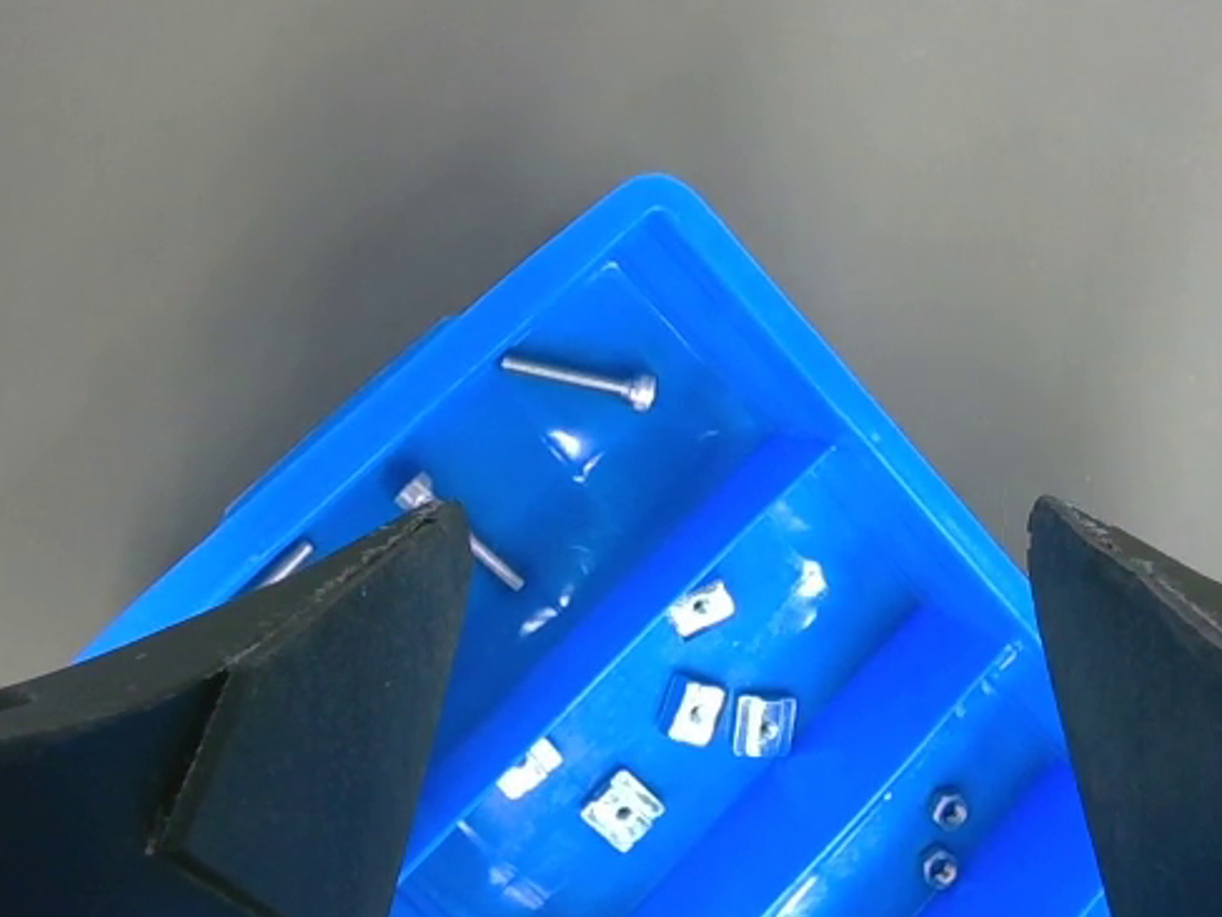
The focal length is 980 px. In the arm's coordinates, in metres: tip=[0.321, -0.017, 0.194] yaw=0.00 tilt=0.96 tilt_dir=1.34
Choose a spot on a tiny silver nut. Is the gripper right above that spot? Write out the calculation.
Tiny silver nut: at (940, 870)
Where the gripper would land: (593, 484)
Offset right in the image ≈ 0.124 m
Offset up in the image ≈ -0.140 m
Image right, in the arm's axes = (cos(yaw), sin(yaw)) = (cos(0.00), sin(0.00)) = (1.000, 0.000)
Image up, in the arm's axes = (-sin(yaw), cos(yaw)) = (0.000, 1.000)
Move = offset right * image right + offset up * image up = 0.124 * (1.000, 0.000) + (-0.140) * (0.000, 1.000) = (0.124, -0.140) m
Target = tip + move = (0.321, -0.017) + (0.124, -0.140) = (0.445, -0.157) m
Length of the move = sqrt(0.124^2 + (-0.140)^2) = 0.187 m
Lined up (within 0.02 m)? 0.187 >= 0.02, so no
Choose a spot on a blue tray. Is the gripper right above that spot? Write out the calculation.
Blue tray: at (762, 482)
Where the gripper would land: (593, 484)
Offset right in the image ≈ 0.046 m
Offset up in the image ≈ 0.001 m
Image right, in the arm's axes = (cos(yaw), sin(yaw)) = (cos(0.00), sin(0.00)) = (1.000, 0.000)
Image up, in the arm's axes = (-sin(yaw), cos(yaw)) = (0.000, 1.000)
Move = offset right * image right + offset up * image up = 0.046 * (1.000, 0.000) + 0.001 * (0.000, 1.000) = (0.046, 0.001) m
Target = tip + move = (0.321, -0.017) + (0.046, 0.001) = (0.367, -0.016) m
Length of the move = sqrt(0.046^2 + 0.001^2) = 0.046 m
Lined up (within 0.02 m)? 0.046 >= 0.02, so no
